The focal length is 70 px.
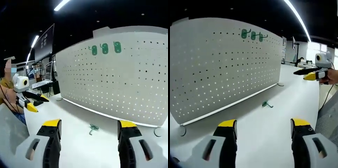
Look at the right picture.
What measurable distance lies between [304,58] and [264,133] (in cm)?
579.1

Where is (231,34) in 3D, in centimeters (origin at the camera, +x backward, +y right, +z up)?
(-22.5, -9.3, 18.5)

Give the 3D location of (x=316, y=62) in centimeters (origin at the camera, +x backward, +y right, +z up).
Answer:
(-24.1, 28.1, 10.2)

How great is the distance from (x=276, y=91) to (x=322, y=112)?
31.9cm

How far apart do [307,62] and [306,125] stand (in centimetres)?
423.9

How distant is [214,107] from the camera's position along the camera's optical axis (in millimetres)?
269

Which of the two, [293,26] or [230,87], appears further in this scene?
[293,26]

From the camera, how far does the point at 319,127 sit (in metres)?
0.18

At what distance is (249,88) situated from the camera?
38.5cm

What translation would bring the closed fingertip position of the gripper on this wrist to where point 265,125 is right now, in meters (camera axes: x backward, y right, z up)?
(-0.109, 0.025, -0.092)

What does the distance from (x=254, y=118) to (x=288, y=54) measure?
18.018ft

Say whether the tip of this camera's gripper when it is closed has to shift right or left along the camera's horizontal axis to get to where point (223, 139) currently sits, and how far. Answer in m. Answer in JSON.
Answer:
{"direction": "left", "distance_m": 0.045}

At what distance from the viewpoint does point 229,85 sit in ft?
0.98

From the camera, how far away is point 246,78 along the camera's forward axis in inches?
13.73

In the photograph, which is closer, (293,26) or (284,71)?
(284,71)

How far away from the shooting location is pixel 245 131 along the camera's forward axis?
20.6 cm

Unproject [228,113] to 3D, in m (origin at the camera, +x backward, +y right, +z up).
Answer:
(-0.281, -0.108, -0.124)

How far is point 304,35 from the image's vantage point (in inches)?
124.84

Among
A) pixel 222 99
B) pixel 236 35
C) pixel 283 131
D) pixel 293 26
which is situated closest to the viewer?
pixel 283 131

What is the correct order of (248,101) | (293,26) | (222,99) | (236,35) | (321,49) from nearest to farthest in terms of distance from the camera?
1. (236,35)
2. (222,99)
3. (248,101)
4. (293,26)
5. (321,49)

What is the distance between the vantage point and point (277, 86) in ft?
1.79

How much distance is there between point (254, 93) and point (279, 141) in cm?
29.5

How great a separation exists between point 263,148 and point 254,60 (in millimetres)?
359

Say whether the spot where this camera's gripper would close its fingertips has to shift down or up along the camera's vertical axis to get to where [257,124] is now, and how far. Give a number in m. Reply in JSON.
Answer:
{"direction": "down", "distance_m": 0.089}

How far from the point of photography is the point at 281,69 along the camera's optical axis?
48.03 inches

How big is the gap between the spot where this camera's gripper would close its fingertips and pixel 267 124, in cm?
14.8
